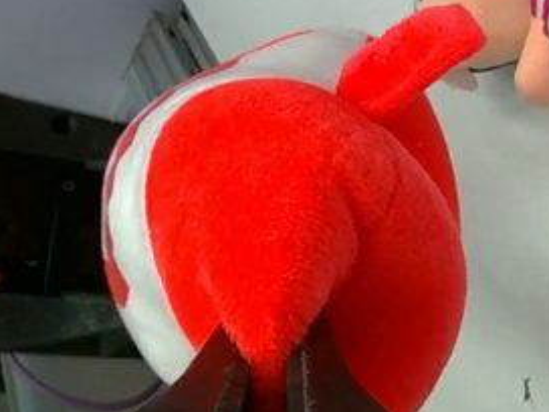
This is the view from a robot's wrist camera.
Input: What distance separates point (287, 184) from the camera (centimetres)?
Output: 14.0 cm
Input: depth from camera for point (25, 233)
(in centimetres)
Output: 31.0 cm
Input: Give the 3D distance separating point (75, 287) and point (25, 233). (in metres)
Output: 0.029 m
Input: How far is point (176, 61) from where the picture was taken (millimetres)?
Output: 817 mm
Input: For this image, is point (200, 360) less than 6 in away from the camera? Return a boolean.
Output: true
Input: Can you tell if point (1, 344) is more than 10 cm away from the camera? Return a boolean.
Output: true
